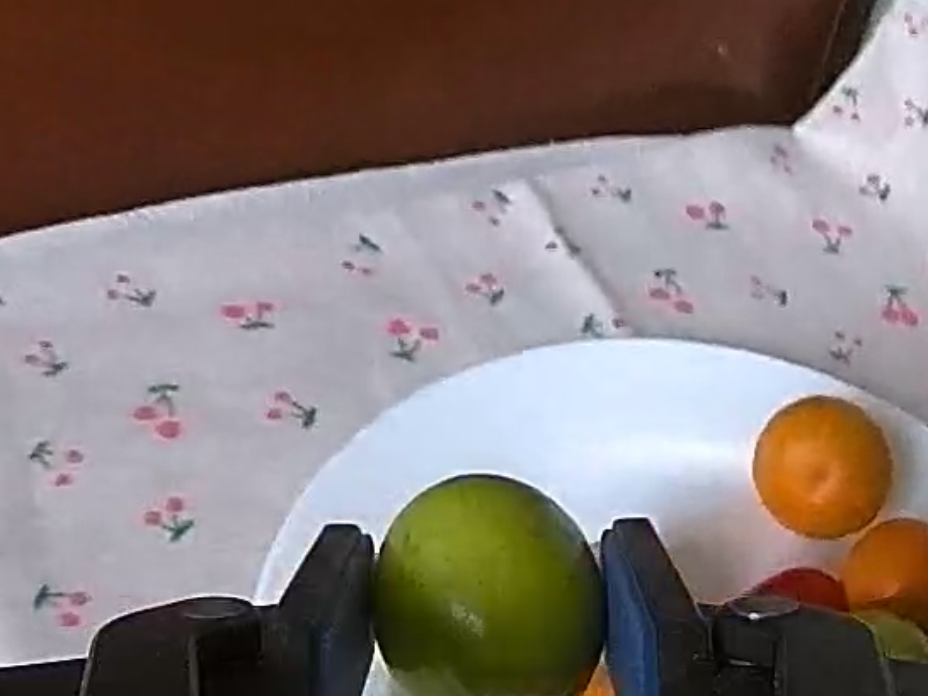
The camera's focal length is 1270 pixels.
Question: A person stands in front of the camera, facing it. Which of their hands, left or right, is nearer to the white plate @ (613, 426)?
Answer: left

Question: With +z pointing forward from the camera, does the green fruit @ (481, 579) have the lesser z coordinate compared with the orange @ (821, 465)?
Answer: yes

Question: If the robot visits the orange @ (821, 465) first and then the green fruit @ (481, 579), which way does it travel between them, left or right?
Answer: left

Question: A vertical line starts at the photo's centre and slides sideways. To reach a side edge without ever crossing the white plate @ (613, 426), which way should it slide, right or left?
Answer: left

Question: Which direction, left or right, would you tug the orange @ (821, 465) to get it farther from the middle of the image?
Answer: right

